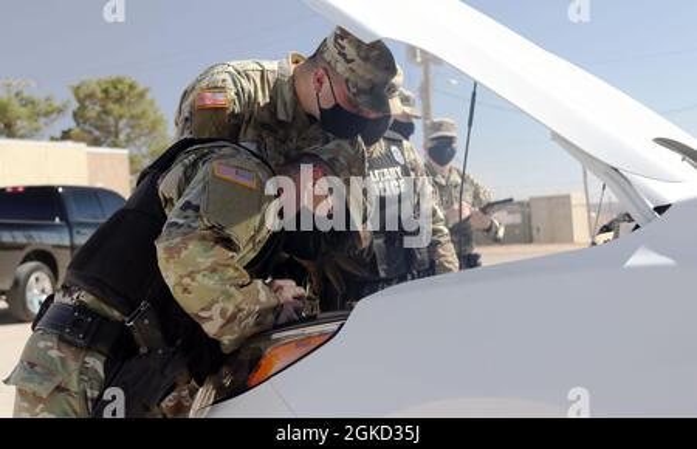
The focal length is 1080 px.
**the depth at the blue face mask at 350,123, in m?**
~2.49 meters.

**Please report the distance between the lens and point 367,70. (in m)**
~2.38 meters.

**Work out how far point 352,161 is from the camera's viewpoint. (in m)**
~2.45 meters.

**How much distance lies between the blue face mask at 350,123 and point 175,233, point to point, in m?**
~0.48 meters.

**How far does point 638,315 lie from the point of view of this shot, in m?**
~2.05 meters.

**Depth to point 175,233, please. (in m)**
~2.36 meters.

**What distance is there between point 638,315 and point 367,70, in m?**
~0.79 meters.

